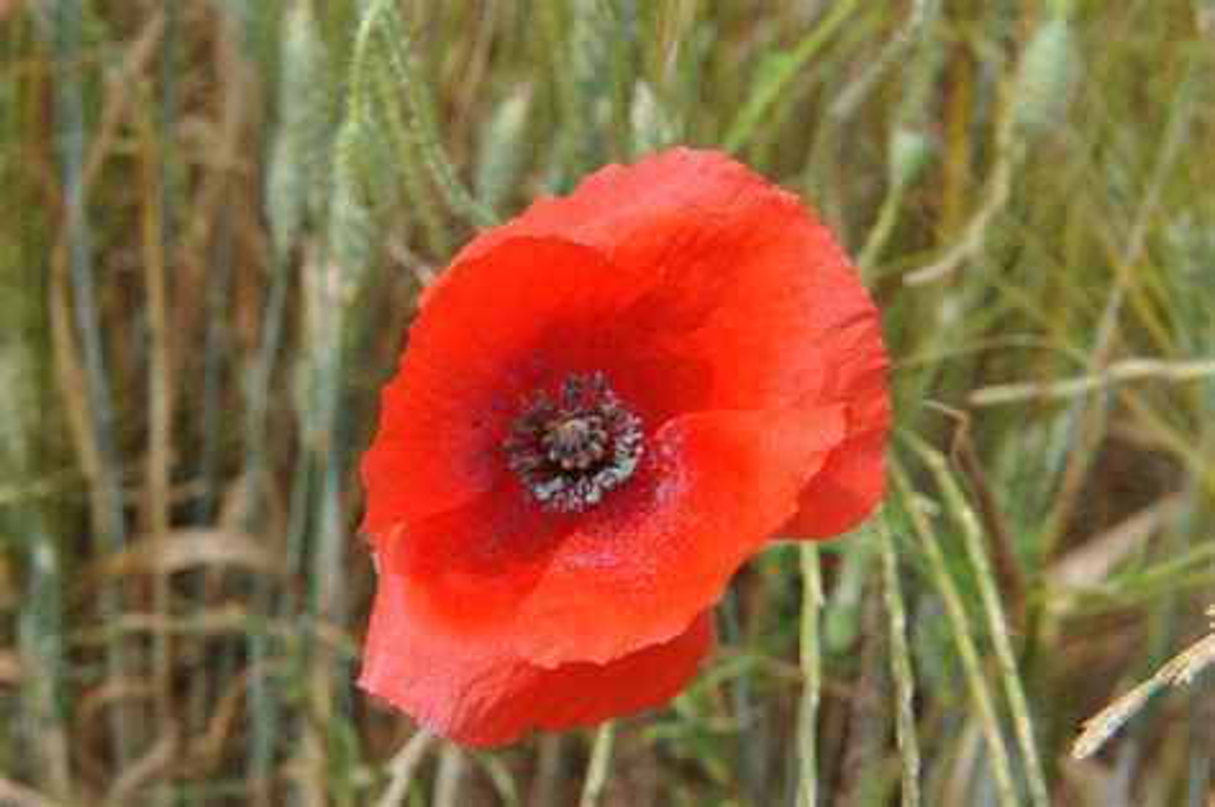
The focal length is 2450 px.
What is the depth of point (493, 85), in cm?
41.2
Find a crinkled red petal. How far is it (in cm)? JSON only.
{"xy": [616, 541], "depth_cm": 28.6}
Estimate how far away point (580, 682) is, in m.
0.276
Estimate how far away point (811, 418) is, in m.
0.269
